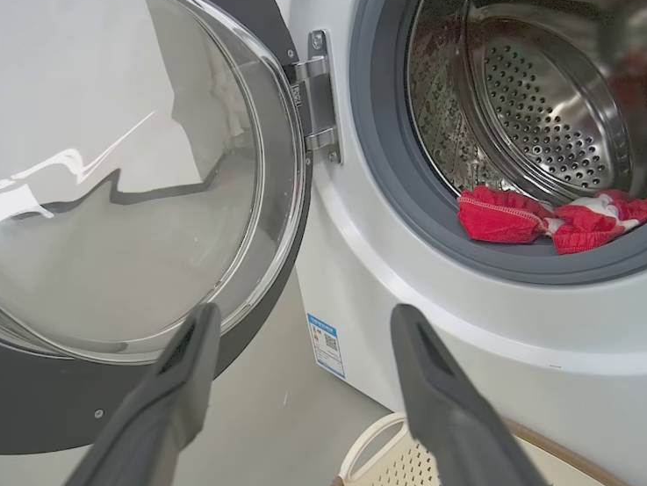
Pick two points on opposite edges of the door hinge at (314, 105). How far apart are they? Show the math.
Actual size ≈ 11.3 cm
Opposite edges: (307, 43), (320, 151)
Size in the image = √((320 - 307)² + (151 - 43)²) = 109 px
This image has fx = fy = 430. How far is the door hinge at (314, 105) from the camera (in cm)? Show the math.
Depth = focal length · actual size / size in the image = 430 · 11.3 / 109 = 44.6 cm
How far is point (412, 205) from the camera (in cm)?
46.2
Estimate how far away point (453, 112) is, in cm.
70.0
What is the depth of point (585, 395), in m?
0.380
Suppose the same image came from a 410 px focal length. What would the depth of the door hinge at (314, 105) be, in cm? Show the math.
Depth = focal length · actual size / size in the image = 410 · 11.3 / 109 = 42.5 cm
